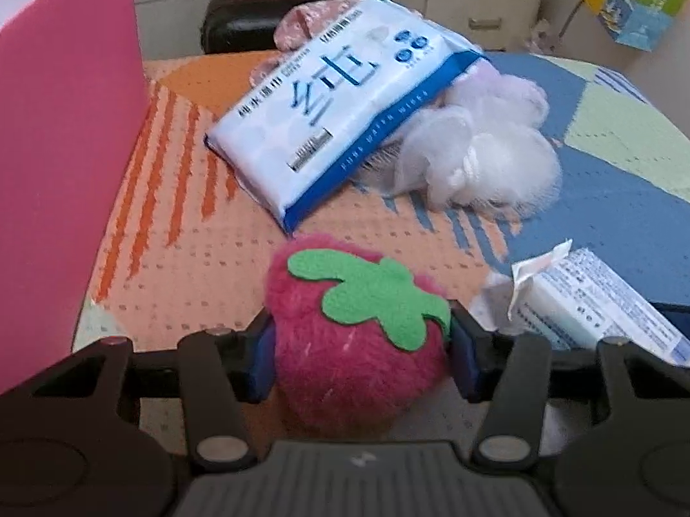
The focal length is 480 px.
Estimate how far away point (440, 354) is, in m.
0.131
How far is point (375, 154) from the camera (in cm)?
21.0
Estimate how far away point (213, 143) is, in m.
0.237
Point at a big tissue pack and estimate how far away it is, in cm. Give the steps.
Location: (298, 135)
Edges: (244, 186), (424, 19)
Apparent size = sqrt((424 - 244)^2 + (186 - 19)^2) = 246 px
Physical size: about 11.5 cm
Distance = focal length * physical size / apparent size = 480 * 11.5 / 246 = 22.4 cm
